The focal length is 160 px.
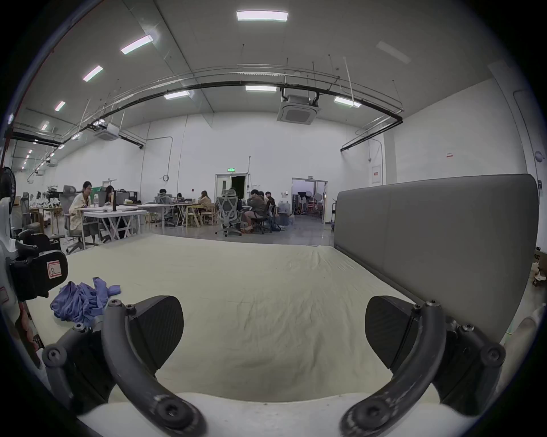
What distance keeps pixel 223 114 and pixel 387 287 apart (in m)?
8.627

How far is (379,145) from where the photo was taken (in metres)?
6.347

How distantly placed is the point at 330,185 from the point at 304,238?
4209 millimetres

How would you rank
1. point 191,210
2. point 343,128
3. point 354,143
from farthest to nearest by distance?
point 343,128 > point 354,143 > point 191,210

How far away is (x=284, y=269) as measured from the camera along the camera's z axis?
0.890 meters

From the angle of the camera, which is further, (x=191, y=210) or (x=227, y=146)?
(x=227, y=146)

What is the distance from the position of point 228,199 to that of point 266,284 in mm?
3392

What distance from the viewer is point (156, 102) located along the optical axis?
15.587 feet

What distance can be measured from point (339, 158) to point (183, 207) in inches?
282.26

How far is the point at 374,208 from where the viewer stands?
2.773 feet

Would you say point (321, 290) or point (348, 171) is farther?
point (348, 171)

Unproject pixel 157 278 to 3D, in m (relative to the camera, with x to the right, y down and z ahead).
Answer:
(-0.554, 0.284, 0.608)

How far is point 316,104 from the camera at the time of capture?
3398 mm

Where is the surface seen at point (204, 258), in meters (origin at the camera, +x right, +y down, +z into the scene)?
(-0.439, 0.257, 0.957)

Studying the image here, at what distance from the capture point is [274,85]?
3028mm

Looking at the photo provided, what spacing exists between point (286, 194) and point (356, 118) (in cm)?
517.0

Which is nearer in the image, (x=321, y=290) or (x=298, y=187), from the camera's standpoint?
(x=321, y=290)

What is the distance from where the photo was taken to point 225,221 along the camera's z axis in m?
3.891

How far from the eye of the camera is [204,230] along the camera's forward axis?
4.438 metres

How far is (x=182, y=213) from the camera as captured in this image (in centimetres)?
473.8

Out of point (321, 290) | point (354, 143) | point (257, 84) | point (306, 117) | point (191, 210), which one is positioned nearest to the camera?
point (321, 290)

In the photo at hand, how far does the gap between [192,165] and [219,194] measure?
196.6cm

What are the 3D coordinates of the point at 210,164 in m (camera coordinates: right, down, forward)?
(-2.928, -2.504, 6.866)
